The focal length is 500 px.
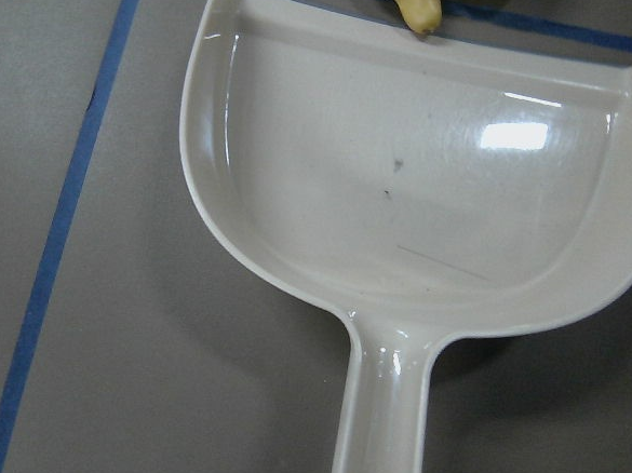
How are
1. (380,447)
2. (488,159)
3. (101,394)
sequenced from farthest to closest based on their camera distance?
(488,159) → (101,394) → (380,447)

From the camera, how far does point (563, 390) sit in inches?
9.63

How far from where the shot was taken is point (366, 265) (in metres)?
0.253

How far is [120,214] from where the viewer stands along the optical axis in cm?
25.6

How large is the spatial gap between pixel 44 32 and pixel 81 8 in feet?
0.080

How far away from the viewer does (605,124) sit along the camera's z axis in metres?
0.270

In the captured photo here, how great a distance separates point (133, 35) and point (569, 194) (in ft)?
0.813

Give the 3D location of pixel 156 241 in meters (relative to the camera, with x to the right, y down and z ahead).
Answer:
(-0.081, 0.002, 0.254)

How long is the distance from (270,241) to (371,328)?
0.078 m

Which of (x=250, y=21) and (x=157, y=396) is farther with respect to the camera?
(x=250, y=21)

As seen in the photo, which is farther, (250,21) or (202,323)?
(250,21)

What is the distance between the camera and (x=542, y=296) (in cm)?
23.6

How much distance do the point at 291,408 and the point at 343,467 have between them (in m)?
0.060

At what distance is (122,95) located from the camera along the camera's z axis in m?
0.269

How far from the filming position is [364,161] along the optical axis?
0.864ft

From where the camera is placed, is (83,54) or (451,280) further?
(83,54)

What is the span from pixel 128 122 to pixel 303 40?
0.340 ft

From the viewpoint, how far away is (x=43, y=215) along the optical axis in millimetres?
255

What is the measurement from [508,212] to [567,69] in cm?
8.7

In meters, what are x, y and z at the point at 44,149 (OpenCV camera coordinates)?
(-0.142, -0.046, 0.262)

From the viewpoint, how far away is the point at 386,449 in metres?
0.184

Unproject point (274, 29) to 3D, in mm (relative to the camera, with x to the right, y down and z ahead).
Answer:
(-22, -112, 275)

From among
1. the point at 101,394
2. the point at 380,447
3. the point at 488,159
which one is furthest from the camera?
the point at 488,159
